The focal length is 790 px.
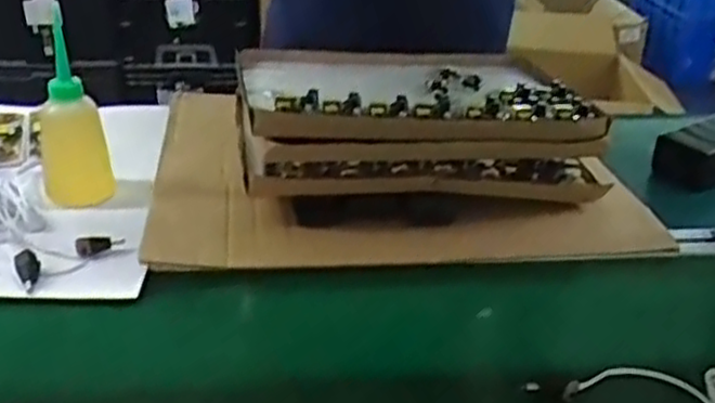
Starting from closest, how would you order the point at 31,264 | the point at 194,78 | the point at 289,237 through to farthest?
the point at 31,264 < the point at 289,237 < the point at 194,78

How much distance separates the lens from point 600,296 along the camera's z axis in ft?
2.697

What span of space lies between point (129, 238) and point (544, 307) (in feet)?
1.430

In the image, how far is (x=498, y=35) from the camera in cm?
122.1

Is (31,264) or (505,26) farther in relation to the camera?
(505,26)

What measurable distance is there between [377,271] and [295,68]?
27.8 centimetres

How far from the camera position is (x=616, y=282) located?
807mm

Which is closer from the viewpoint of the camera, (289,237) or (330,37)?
(289,237)

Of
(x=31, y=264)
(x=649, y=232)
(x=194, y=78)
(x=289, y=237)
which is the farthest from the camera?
(x=194, y=78)

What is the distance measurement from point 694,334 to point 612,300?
4.47 inches

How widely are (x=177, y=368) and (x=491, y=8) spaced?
28.64 inches

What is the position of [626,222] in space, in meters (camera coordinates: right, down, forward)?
(0.287, 0.022, 0.843)

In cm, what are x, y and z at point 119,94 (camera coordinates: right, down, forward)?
(-84.5, -37.9, 281.3)

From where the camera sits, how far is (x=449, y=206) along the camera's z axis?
0.766m

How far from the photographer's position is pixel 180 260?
0.696 meters

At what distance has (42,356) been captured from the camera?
2.708 feet

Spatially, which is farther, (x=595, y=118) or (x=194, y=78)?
(x=194, y=78)

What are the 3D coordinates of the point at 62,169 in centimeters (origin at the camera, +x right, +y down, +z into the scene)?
(-29.5, -3.2, 79.2)

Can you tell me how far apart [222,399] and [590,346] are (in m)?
0.410

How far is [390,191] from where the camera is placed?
748 mm

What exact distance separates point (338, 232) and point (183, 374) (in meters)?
0.231

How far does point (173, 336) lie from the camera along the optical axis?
31.93 inches

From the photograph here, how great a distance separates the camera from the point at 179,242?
28.57 inches
